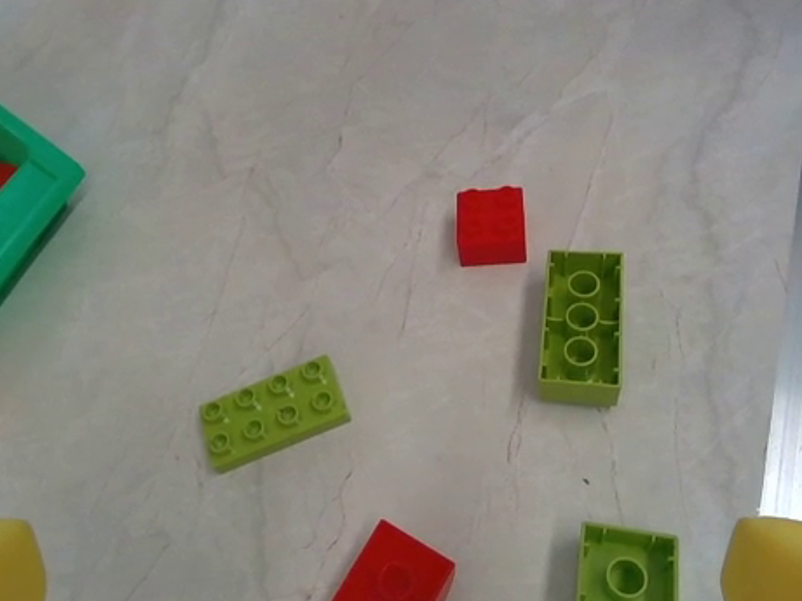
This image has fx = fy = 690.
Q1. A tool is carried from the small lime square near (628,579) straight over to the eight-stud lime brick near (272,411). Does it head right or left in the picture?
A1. Left

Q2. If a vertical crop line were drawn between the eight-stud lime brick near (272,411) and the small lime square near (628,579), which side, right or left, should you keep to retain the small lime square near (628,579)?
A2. Right

